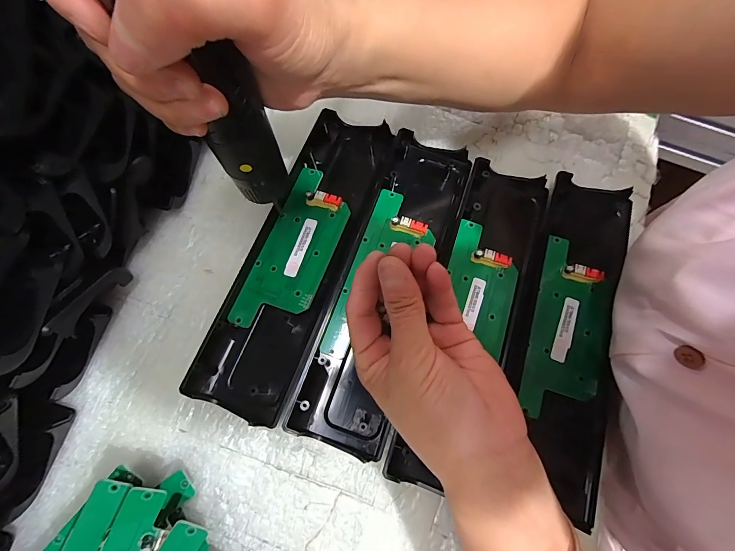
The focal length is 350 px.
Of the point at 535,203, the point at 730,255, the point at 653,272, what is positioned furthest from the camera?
the point at 535,203

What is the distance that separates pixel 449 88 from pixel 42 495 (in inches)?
14.66

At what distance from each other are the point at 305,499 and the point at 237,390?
8.5 cm

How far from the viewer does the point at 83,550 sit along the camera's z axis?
0.191m

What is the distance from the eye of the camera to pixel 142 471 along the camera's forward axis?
0.234m

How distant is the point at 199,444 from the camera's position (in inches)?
9.45

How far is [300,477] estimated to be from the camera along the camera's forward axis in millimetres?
236

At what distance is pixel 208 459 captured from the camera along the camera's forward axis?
23.8 cm

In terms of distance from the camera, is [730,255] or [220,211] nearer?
[730,255]

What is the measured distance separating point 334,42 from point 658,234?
19.7cm

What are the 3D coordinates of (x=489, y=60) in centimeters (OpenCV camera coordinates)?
(7.3, -12.8, 20.7)

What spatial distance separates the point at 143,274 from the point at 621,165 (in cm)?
41.8

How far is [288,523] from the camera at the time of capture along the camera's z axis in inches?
8.95

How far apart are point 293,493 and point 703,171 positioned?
0.546 m

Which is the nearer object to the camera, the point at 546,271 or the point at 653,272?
the point at 653,272

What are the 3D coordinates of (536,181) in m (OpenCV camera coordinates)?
(0.141, -0.078, 0.289)

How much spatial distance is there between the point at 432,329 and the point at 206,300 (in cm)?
17.5

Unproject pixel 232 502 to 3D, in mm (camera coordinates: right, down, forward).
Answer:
(-90, 151, 231)

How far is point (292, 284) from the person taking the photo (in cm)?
25.9

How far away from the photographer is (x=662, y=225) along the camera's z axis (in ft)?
0.636

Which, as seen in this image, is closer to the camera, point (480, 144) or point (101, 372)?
point (101, 372)

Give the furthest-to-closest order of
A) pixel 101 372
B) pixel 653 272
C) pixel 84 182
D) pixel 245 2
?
1. pixel 101 372
2. pixel 84 182
3. pixel 653 272
4. pixel 245 2

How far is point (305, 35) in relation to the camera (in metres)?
0.132
